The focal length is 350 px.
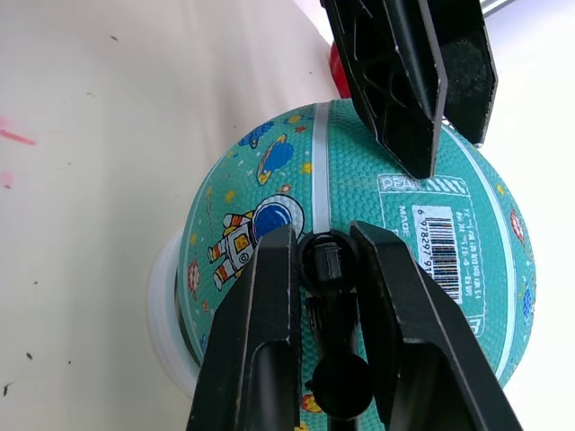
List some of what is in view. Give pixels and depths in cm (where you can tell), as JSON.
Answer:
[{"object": "black fitting", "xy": [325, 262], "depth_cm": 8.8}, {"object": "pale ring stand", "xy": [164, 304]}]

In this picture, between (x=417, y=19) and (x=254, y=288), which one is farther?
(x=417, y=19)

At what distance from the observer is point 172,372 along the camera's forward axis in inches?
6.90

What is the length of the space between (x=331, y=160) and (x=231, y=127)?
0.733ft

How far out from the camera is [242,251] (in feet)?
0.375

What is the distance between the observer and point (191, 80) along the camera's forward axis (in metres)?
0.298

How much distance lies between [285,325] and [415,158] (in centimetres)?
7.1

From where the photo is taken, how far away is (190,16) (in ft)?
1.132

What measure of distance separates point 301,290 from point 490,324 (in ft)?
0.197

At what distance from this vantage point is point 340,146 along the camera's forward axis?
4.60 inches

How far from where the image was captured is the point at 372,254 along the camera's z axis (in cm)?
7.7

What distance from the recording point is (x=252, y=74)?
0.406 meters

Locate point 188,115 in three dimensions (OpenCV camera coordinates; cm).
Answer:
(-7.6, -7.7, 27.3)

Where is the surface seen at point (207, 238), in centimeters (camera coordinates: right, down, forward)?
(-2.8, 0.9, 12.7)

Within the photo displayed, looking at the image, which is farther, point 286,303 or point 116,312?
point 116,312

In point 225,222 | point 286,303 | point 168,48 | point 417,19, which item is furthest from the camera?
point 168,48

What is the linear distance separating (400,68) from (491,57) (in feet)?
0.250

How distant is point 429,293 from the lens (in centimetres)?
6.6
